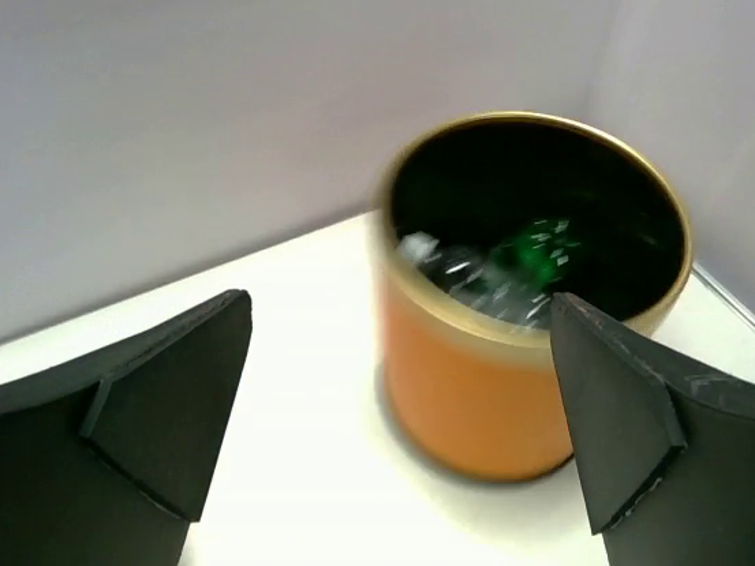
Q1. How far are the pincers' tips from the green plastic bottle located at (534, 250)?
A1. 35.6 cm

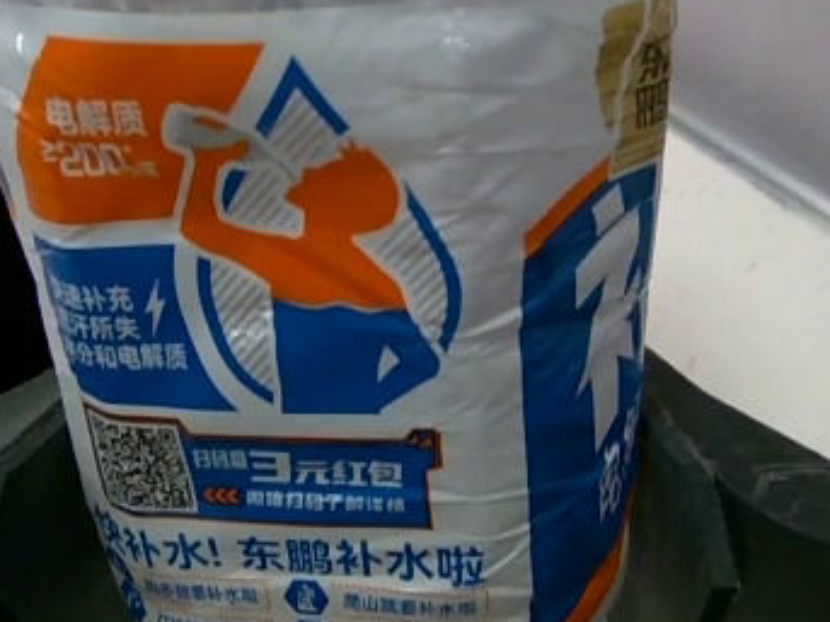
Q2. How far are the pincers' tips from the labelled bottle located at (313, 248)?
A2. 7.2 cm

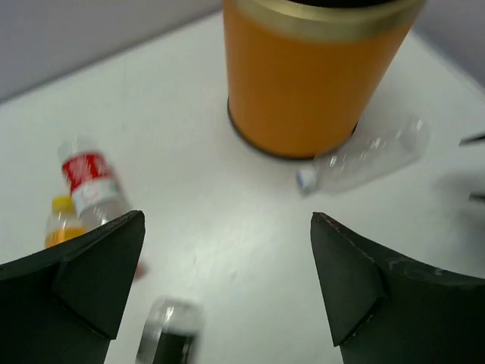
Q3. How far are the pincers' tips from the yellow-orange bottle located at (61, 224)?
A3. 36.9 cm

